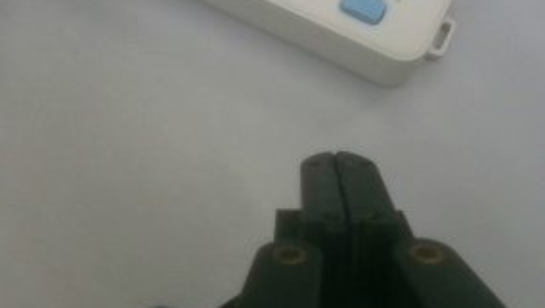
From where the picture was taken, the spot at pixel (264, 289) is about 6.4 centimeters away.
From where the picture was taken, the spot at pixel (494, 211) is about 18.2 centimeters away.
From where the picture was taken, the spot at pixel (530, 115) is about 19.2 centimeters away.
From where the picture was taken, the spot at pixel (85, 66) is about 20.7 centimeters away.
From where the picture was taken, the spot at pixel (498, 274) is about 17.6 centimeters away.
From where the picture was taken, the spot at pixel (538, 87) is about 19.5 centimeters away.
